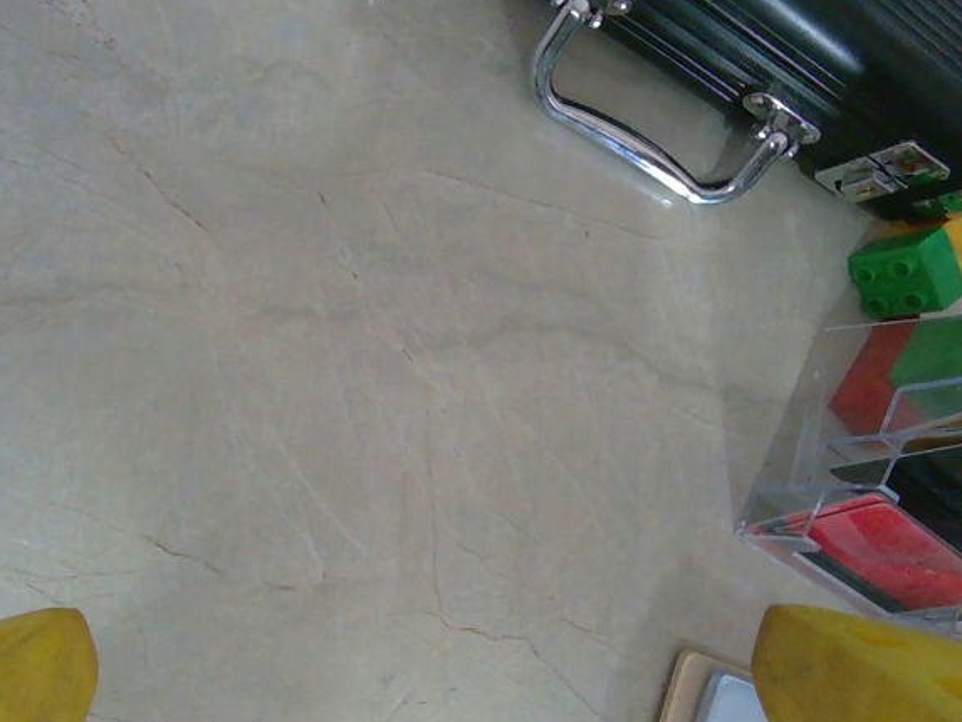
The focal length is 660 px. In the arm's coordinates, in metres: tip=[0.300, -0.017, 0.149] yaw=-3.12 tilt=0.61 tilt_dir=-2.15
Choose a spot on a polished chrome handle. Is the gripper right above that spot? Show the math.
Polished chrome handle: pixel (645, 150)
Spot straight below the gripper: (271, 518)
Gap right in the picture ≈ 0.139 m
Gap up in the picture ≈ 0.134 m
Picture right, in the arm's axes = (cos(yaw), sin(yaw)) = (cos(-3.12), sin(-3.12)) = (-1.000, -0.022)
Picture up, in the arm's axes = (-sin(yaw), cos(yaw)) = (0.022, -1.000)
Move = gap right · picture right + gap up · picture up = 0.139 · (-1.000, -0.022) + 0.134 · (0.022, -1.000) = (-0.136, -0.137) m
Goal = tip + move = (0.300, -0.017) + (-0.136, -0.137) = (0.164, -0.154) m
Distance to move = √((-0.136)² + (-0.137)²) = 0.193 m
Lined up (within 0.02 m)? 0.193 ≥ 0.02, so no
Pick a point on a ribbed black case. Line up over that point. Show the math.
Ribbed black case: pixel (763, 32)
Spot straight below the gripper: (271, 518)
Gap right in the picture ≈ 0.154 m
Gap up in the picture ≈ 0.161 m
Picture right, in the arm's axes = (cos(yaw), sin(yaw)) = (cos(-3.12), sin(-3.12)) = (-1.000, -0.022)
Picture up, in the arm's axes = (-sin(yaw), cos(yaw)) = (0.022, -1.000)
Move = gap right · picture right + gap up · picture up = 0.154 · (-1.000, -0.022) + 0.161 · (0.022, -1.000) = (-0.150, -0.164) m
Goal = tip + move = (0.300, -0.017) + (-0.150, -0.164) = (0.150, -0.181) m
Distance to move = √((-0.150)² + (-0.164)²) = 0.222 m
Lined up to begin with (within 0.02 m)? 0.222 ≥ 0.02, so no
